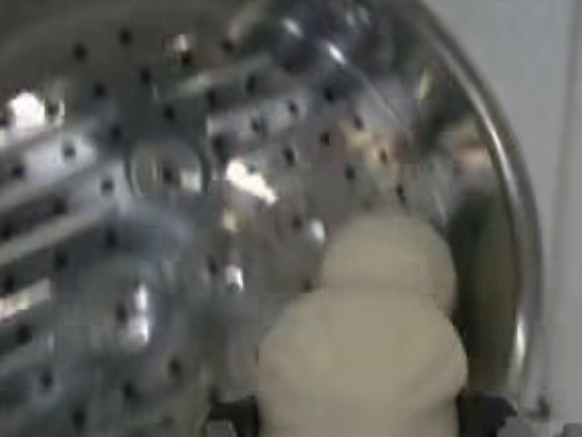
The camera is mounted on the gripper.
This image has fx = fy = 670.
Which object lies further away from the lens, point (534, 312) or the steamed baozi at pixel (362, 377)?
point (534, 312)
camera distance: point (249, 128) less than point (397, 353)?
no
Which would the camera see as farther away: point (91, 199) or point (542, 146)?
point (542, 146)
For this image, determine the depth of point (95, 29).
13.7 inches
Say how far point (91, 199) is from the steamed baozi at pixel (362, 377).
6.9 inches
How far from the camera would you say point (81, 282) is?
12.4 inches
